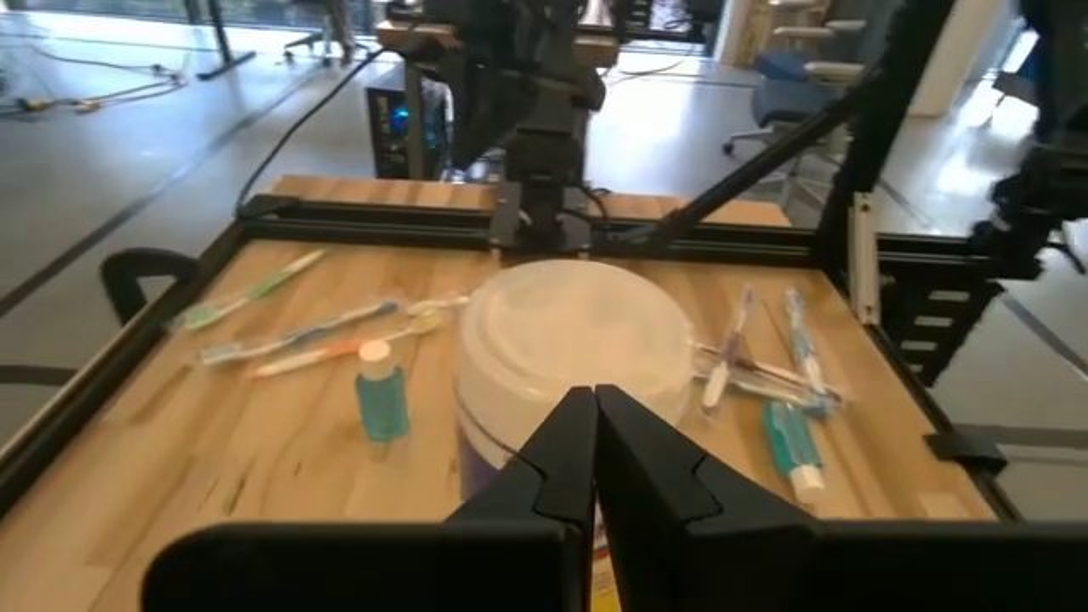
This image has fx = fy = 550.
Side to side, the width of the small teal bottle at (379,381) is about 3 centimetres.
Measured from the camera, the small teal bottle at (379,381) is 40 centimetres away.
